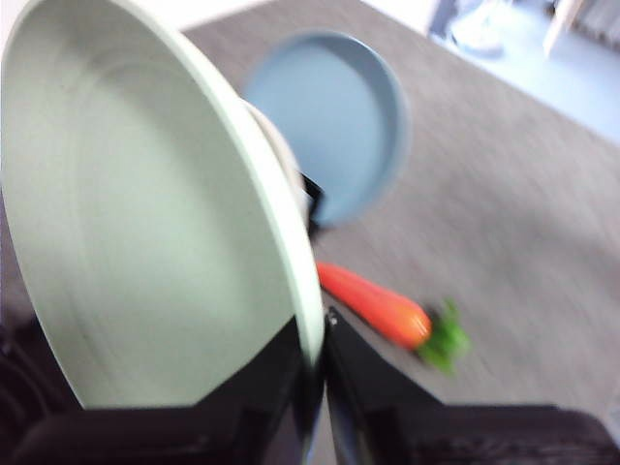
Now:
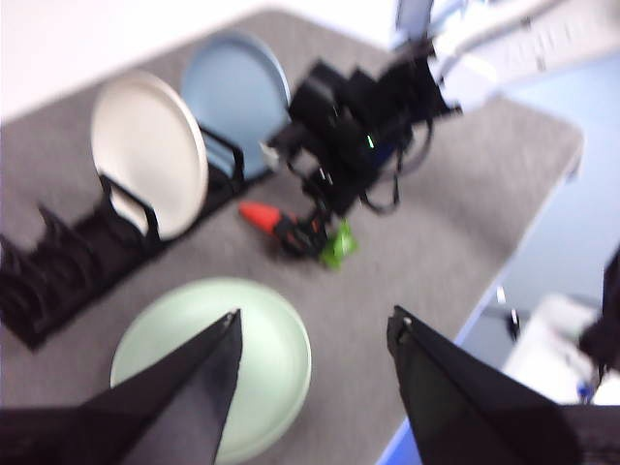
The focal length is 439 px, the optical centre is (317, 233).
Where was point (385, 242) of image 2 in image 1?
[492, 334]
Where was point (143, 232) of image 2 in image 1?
hidden
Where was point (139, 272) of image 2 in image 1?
hidden
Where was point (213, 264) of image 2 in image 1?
hidden
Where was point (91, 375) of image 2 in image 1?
out of view
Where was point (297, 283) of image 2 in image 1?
hidden
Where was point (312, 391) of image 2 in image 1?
out of view
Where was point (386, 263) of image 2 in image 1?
[498, 366]
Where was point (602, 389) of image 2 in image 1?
out of view
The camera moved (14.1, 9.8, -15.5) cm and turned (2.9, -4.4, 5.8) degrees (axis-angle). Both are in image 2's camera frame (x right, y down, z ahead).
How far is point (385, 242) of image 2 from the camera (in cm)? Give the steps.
Same point in image 1: (492, 334)
Lens distortion: small
Corrected for the turn = (492, 334) rotated by (-2.9, 4.4, -5.8) degrees = (546, 341)
Disparity in x = 546 - 385 = 161 px
Pixels from centre = 546 - 317 = 229 px
Depth = (focal length · move right - pixels from centre · move ahead) / disparity = (439 · 14.1 - 229 · (-15.5)) / 161 = (6189.9 - (-3549.5)) / 161 = 9739.4 / 161 = 60.5 cm
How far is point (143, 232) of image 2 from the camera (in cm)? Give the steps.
Same point in image 1: hidden, so can't triangulate
Estimated depth ≈ 57.1 cm
